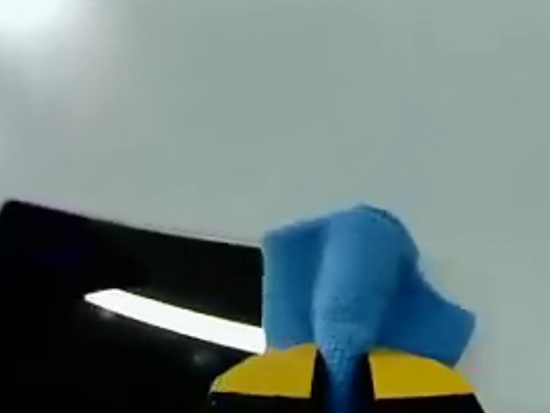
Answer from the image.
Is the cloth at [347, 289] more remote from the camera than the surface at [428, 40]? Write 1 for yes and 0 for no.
0
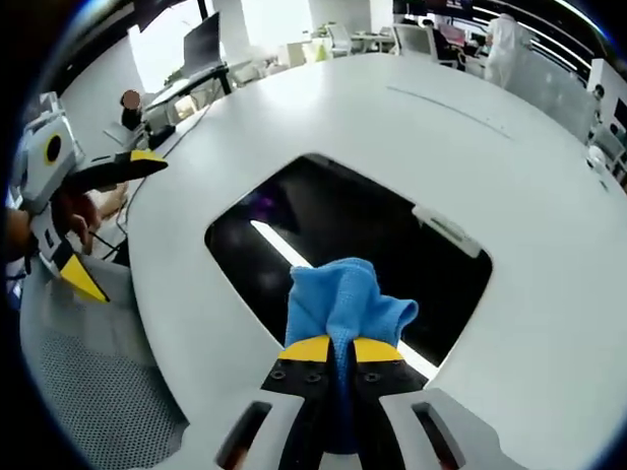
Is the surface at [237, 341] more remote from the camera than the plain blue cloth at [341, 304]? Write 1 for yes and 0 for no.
1
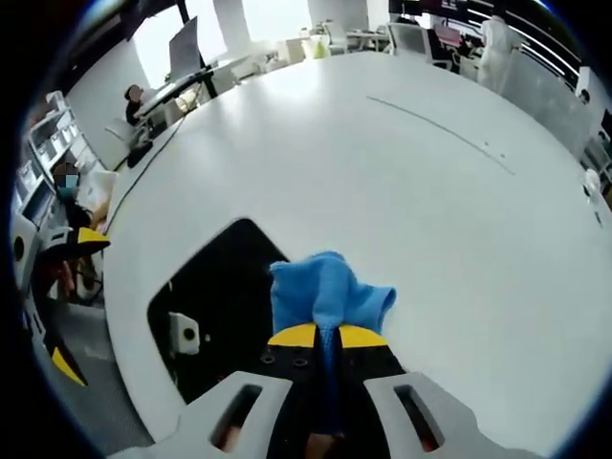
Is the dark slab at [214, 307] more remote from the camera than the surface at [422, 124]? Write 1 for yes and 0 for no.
0
